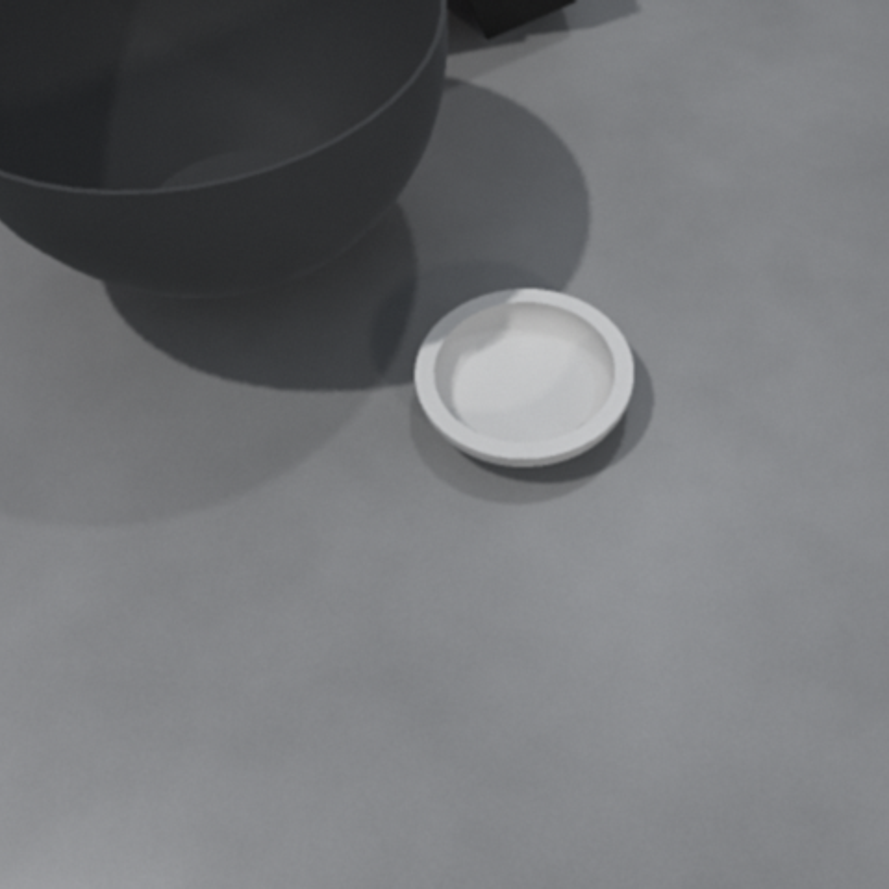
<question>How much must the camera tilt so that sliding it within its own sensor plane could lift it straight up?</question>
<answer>Around 54 degrees</answer>
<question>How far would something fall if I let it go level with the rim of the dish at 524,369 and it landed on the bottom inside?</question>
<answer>Around 0.008 meters</answer>
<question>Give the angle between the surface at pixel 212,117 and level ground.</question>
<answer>Around 40 degrees</answer>
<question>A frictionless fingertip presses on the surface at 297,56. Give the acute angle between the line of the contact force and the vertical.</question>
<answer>Around 54 degrees</answer>
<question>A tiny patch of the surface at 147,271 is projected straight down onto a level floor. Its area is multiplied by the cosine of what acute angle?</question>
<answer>Around 71 degrees</answer>
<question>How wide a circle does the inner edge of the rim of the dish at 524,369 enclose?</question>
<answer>Around 0.045 meters</answer>
